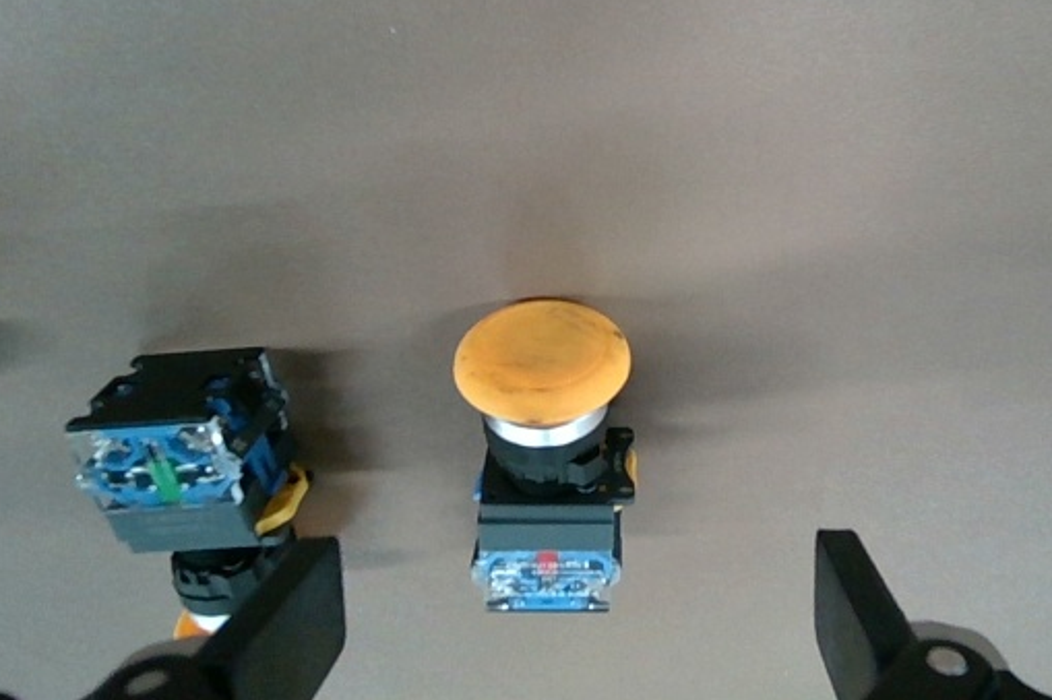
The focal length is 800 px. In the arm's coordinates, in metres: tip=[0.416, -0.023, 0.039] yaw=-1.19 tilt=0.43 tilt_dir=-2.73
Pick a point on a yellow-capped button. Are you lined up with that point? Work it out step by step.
Yellow-capped button: at (544, 447)
Going straight down, the gripper lands at: (587, 478)
Gap right in the picture ≈ -0.009 m
Gap up in the picture ≈ 0.011 m
Picture right, in the arm's axes = (cos(yaw), sin(yaw)) = (cos(-1.19), sin(-1.19)) = (0.372, -0.928)
Picture up, in the arm's axes = (-sin(yaw), cos(yaw)) = (0.928, 0.372)
Move = gap right × picture right + gap up × picture up = -0.009 × (0.372, -0.928) + 0.011 × (0.928, 0.372) = (0.007, 0.012) m
New position = tip + move = (0.416, -0.023) + (0.007, 0.012) = (0.423, -0.011) m
Length of the move = √(0.007² + 0.012²) = 0.014 m
Lined up (within 0.02 m)? 0.014 < 0.02, so yes
